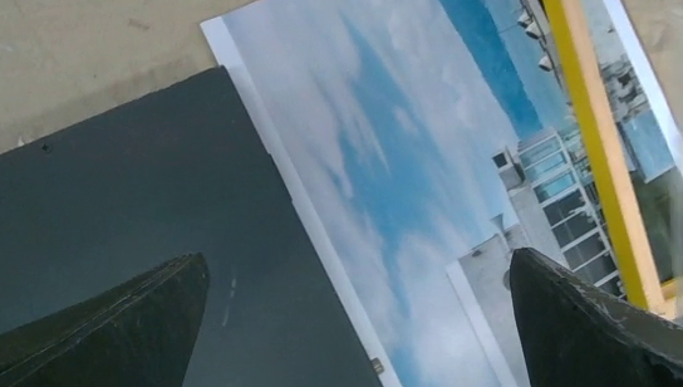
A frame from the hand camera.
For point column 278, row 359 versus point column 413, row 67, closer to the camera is point column 278, row 359.
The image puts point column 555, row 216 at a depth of 38 cm.
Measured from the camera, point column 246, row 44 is 34 cm away.
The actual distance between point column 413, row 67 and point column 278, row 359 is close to 21 cm.
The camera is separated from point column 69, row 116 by 33 cm.
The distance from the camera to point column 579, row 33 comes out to 37 cm.
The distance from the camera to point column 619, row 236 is 38 cm.
